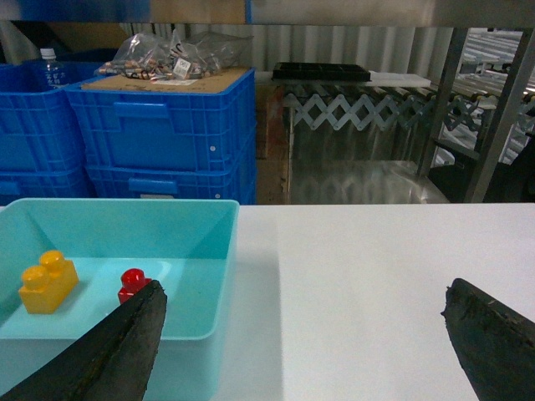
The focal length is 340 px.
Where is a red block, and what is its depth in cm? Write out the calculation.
Position in the image: (132, 282)
Edge pixels: (118, 293), (142, 271)
Size in the image = √((142 − 118)² + (293 − 271)²) = 33 px
Actual size ≈ 3.7 cm
Distance = focal length × actual size / size in the image = 340 × 3.7 / 33 = 38.1 cm
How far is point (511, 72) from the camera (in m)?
0.910
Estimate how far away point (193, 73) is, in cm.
82.0
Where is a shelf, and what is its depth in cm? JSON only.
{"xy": [501, 125], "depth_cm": 96.0}
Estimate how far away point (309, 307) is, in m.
0.442
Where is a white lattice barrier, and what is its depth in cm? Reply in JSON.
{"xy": [359, 109], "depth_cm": 153.8}
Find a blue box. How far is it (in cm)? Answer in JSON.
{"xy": [205, 276], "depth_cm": 47.8}
